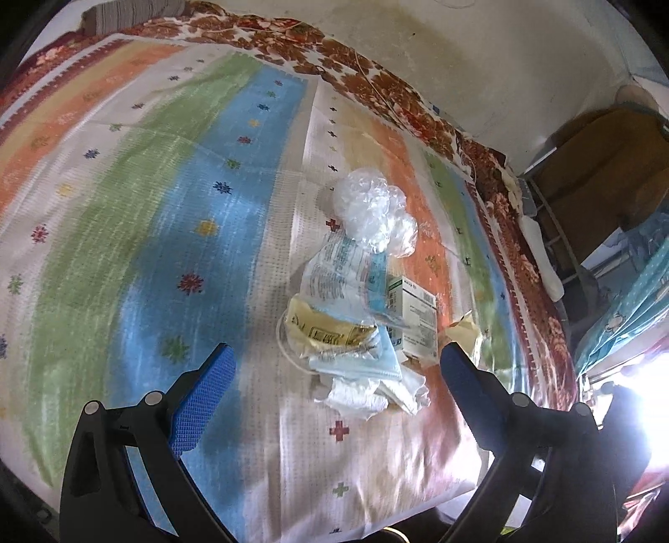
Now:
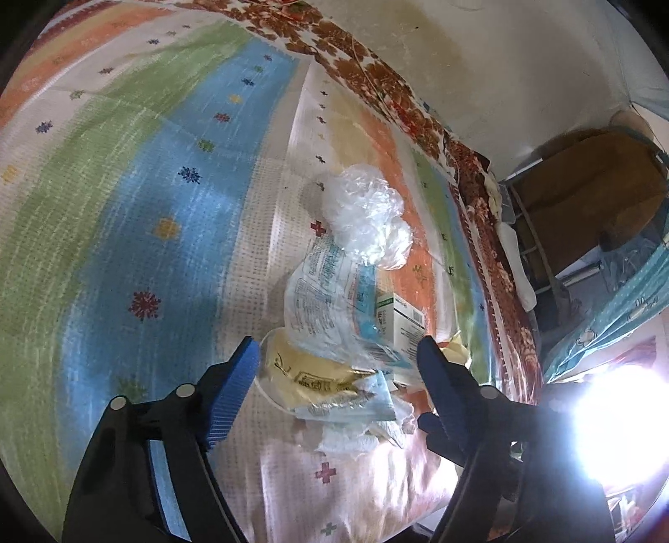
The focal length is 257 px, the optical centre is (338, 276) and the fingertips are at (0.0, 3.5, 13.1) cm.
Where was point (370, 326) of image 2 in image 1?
[380, 303]
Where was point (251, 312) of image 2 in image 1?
[276, 290]
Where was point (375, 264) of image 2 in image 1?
[385, 252]
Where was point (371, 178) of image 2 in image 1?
[372, 178]
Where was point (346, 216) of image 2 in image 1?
[352, 211]
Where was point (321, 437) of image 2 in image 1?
[331, 387]
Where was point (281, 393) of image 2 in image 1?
[296, 347]
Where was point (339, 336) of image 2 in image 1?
[350, 307]
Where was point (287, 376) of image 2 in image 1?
[302, 330]
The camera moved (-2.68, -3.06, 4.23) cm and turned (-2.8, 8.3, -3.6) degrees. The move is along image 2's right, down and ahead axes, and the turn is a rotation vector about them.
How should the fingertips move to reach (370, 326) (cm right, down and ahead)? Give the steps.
Same point in image 1: (380, 303)
Lens distortion: small
Without the rotation = (380, 303) rotated by (2.8, -8.3, 3.6) degrees = (341, 291)
Parallax in y = 291 − 326 = -35 px
Pixels from centre = 291 − 276 = 15 px
Depth = (focal length × move down − pixels from centre × move ahead) ÷ parallax = (257 × (-3.06) − 15 × 4.23) ÷ (-35) = (-786.42 − 63.45) ÷ (-35) = -849.87 ÷ (-35) = 24.3 cm
Right of the camera ≈ 3.1 cm
Down from the camera ≈ 4.9 cm
From the fingertips = (right, down, depth) − fingertips = (3.1, 4.9, 24.3) − (0.0, 3.5, 13.1) = (3.1, 1.4, 11.2) cm
Between the fingers? no
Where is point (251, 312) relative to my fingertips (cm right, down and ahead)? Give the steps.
Same point in image 1: (276, 290)
Lens distortion: small
Without the rotation = (276, 290) rotated by (2.8, -8.3, 3.6) degrees = (235, 272)
Parallax in y = 272 − 312 = -40 px
Pixels from centre = 272 − 276 = -4 px
Depth = (focal length × move down − pixels from centre × move ahead) ÷ parallax = (257 × (-3.06) − (-4) × 4.23) ÷ (-40) = (-786.42 − (-16.92)) ÷ (-40) = -769.5 ÷ (-40) = 19.2 cm
Right of the camera ≈ -6.8 cm
Down from the camera ≈ 2.8 cm
From the fingertips = (right, down, depth) − fingertips = (-6.8, 2.8, 19.2) − (0.0, 3.5, 13.1) = (-6.8, -0.7, 6.1) cm
Between the fingers? no
